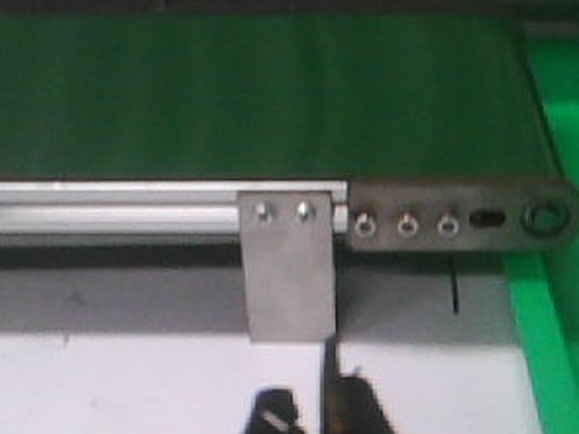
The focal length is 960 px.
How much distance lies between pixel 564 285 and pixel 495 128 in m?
0.078

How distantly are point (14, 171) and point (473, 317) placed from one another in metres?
0.182

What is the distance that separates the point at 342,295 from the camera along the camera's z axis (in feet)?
1.290

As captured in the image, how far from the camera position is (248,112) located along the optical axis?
379 mm

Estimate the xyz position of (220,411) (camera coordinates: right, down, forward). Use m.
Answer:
(-0.024, 0.069, 0.346)

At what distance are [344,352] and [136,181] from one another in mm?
101

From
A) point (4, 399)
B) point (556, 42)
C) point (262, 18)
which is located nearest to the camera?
point (4, 399)

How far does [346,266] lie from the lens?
0.406m

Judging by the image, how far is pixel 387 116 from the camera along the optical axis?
37.3 cm

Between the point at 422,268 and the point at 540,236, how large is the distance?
0.077 metres

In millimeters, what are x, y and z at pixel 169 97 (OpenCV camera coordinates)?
(-49, -49, 392)

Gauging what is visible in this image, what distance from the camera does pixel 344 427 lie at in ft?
0.324

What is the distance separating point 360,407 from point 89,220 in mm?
254

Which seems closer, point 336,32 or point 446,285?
point 446,285

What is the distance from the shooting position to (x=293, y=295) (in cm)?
35.9

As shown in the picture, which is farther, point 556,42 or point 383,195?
point 556,42

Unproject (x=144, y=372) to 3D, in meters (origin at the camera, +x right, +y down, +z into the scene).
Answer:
(-0.054, 0.058, 0.365)

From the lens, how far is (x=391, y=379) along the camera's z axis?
1.160 feet

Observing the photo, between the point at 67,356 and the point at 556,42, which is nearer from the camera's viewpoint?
the point at 67,356

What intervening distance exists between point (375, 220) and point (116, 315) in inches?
4.76

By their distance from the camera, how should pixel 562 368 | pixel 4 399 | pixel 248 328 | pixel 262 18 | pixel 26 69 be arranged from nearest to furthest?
pixel 562 368, pixel 4 399, pixel 248 328, pixel 26 69, pixel 262 18

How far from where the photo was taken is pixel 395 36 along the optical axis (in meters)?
0.434

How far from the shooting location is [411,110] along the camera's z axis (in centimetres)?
37.5
